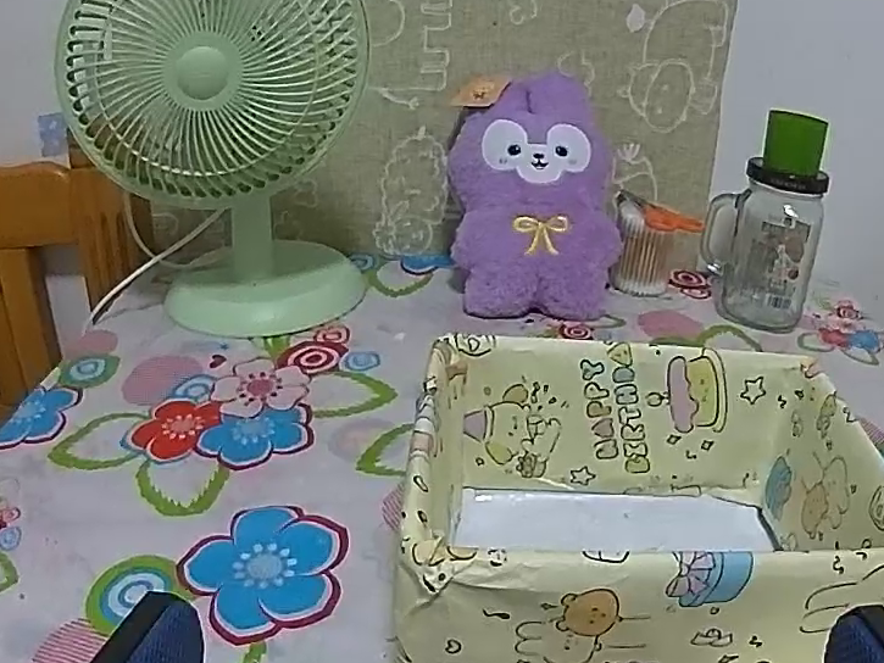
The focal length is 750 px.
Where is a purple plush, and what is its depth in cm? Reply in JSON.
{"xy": [539, 240], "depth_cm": 58.3}
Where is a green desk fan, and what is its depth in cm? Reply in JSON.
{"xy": [213, 42], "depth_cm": 40.3}
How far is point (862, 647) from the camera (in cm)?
9.5
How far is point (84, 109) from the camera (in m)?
0.422
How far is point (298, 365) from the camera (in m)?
0.520
